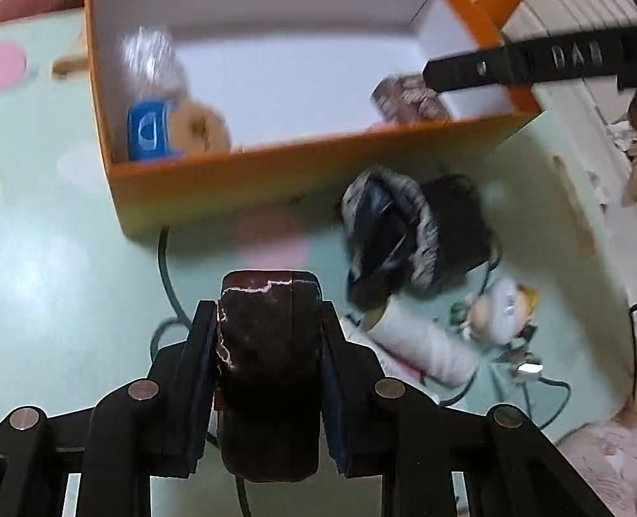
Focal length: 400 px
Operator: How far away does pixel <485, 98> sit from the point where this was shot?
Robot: 24.2 cm
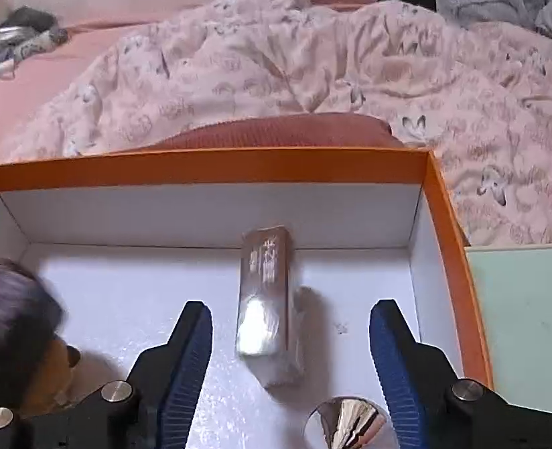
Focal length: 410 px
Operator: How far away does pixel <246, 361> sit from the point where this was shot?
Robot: 14.9 cm
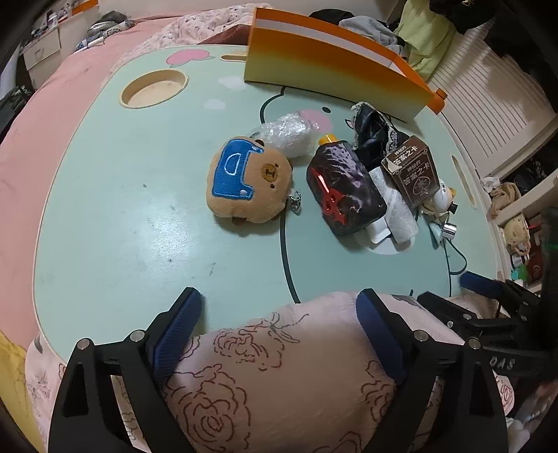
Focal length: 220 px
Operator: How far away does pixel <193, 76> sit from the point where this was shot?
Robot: 17.8 cm
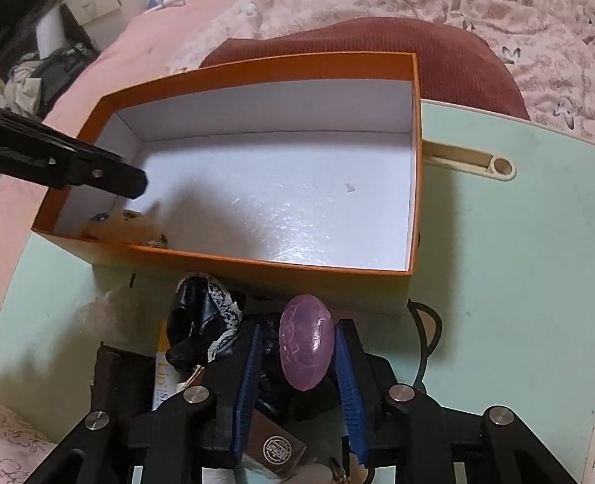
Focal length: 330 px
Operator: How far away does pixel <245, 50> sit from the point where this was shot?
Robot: 27.5 cm
